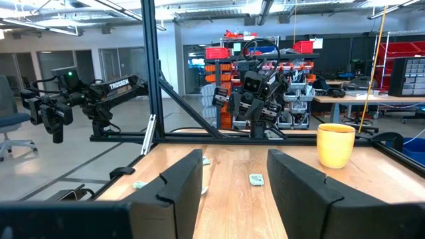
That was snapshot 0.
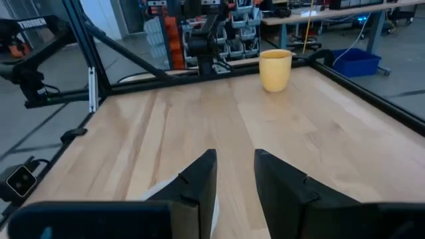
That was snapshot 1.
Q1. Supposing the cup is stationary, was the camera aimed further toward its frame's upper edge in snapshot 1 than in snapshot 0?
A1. no

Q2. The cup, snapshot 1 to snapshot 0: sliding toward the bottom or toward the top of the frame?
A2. toward the bottom

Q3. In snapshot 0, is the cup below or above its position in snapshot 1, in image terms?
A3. below

